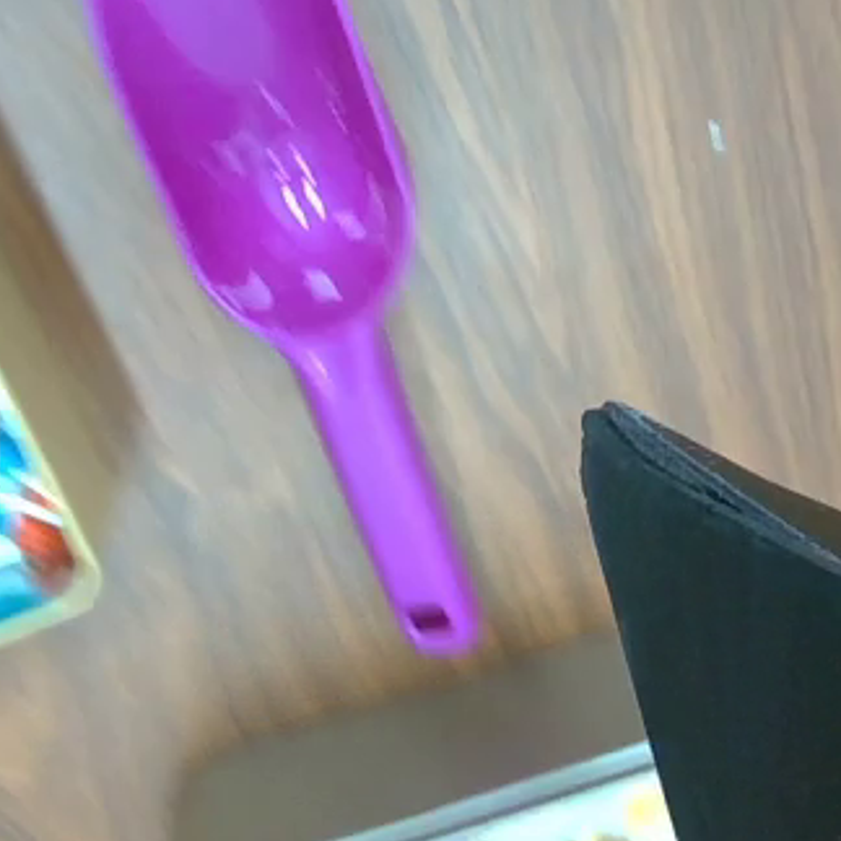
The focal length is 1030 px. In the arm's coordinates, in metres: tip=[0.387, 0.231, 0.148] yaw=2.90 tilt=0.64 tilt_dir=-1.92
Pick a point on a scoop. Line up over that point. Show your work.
Scoop: at (227, 40)
Going straight down, the gripper lands at: (251, 269)
Gap right in the picture ~ -0.005 m
Gap up in the picture ~ 0.054 m
Picture right, in the arm's axes = (cos(yaw), sin(yaw)) = (cos(2.90), sin(2.90)) = (-0.971, 0.239)
Picture up, in the arm's axes = (-sin(yaw), cos(yaw)) = (-0.239, -0.971)
Move = gap right * picture right + gap up * picture up = -0.005 * (-0.971, 0.239) + 0.054 * (-0.239, -0.971) = (-0.008, -0.054) m
Goal = tip + move = (0.387, 0.231) + (-0.008, -0.054) = (0.379, 0.177) m
Length of the move = sqrt((-0.008)**2 + (-0.054)**2) = 0.055 m
Lined up to begin with (within 0.02 m)? 0.055 >= 0.02, so no
